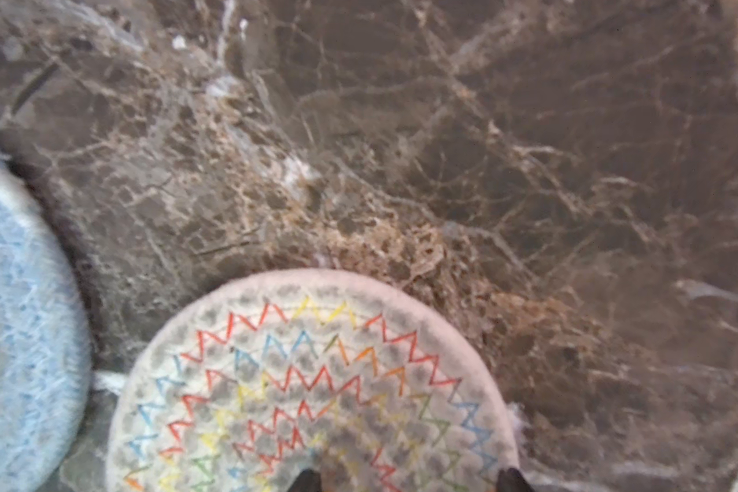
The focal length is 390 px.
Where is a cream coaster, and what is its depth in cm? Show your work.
Position in the image: (276, 401)
Edge pixels: (108, 442), (515, 442)
Span in the image = 515 - 108 = 407 px
True span: about 10.2 cm
Distance from the camera = focal length * true span / span in the image = 390 * 10.2 / 407 = 9.8 cm
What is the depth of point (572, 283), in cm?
10.0
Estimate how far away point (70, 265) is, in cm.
10.1
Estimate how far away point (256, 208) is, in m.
0.098
